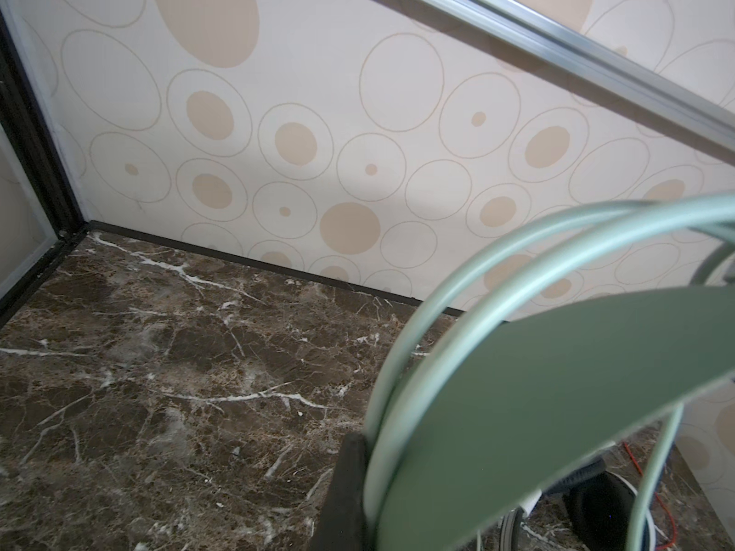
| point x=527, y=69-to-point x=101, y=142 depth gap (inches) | 2.6 |
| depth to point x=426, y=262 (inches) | 23.1 |
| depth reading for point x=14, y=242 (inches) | 17.1 |
